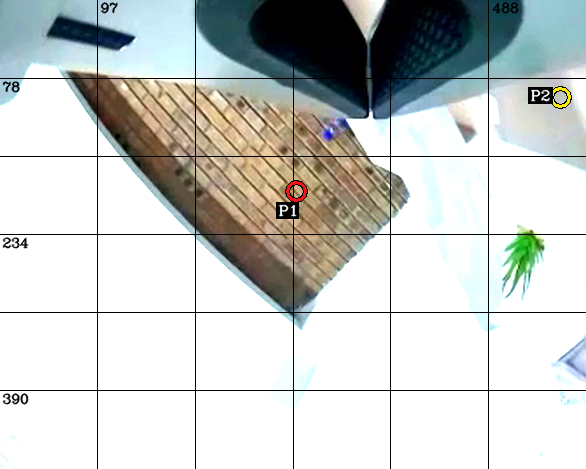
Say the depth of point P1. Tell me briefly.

Roughly 114.8 cm from the viewpoint.

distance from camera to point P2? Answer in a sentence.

It's about 13.2 cm away.

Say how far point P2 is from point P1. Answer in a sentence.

It comes to 103.7 cm.

